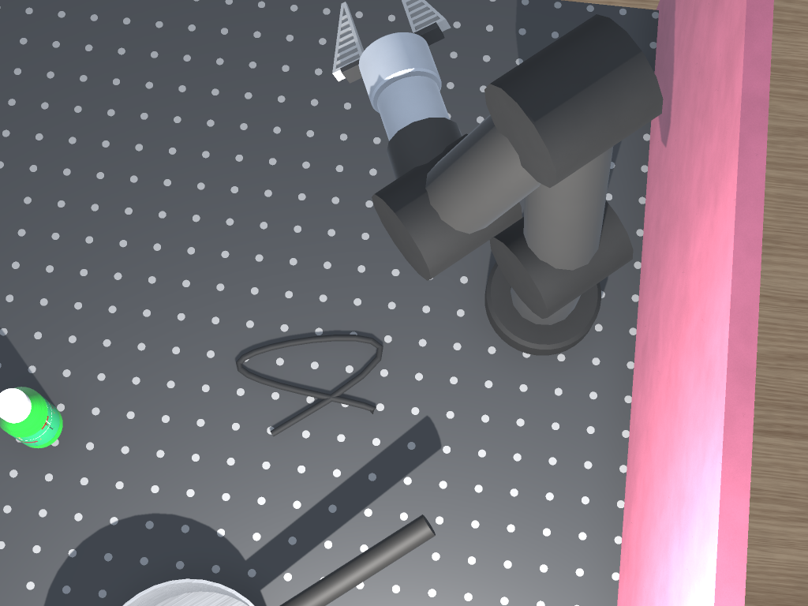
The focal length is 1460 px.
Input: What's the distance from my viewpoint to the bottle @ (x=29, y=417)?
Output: That's 134 cm.
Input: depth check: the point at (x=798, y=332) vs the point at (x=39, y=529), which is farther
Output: Probably the point at (x=798, y=332).
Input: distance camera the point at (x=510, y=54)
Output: Its depth is about 154 cm.
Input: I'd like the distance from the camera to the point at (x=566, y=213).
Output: Looks like 114 cm.
